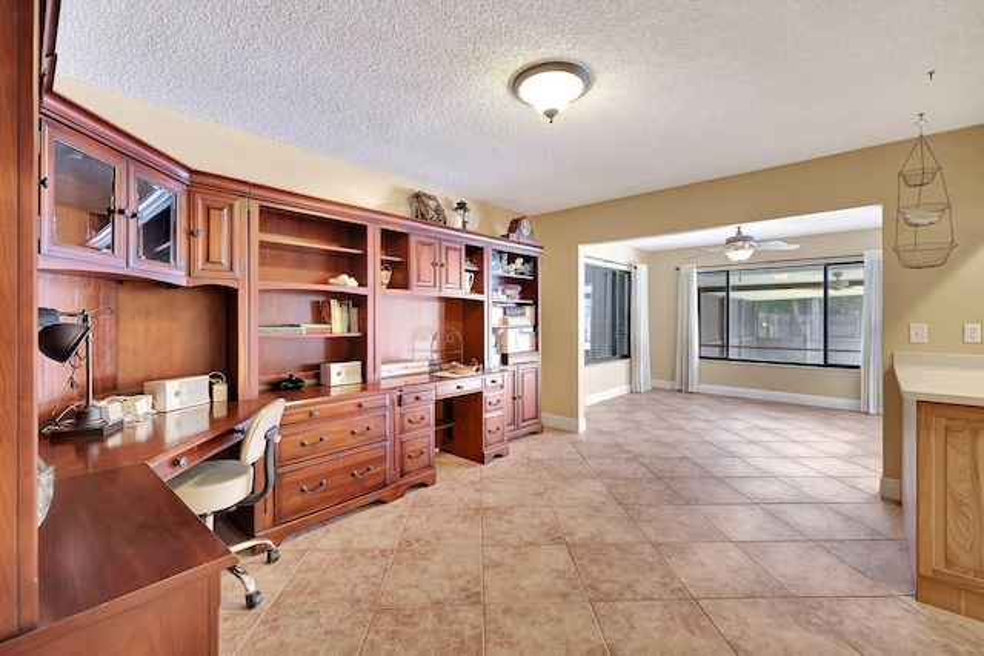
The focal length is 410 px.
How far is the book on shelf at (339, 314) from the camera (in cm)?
312.1
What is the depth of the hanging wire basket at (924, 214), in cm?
245.7
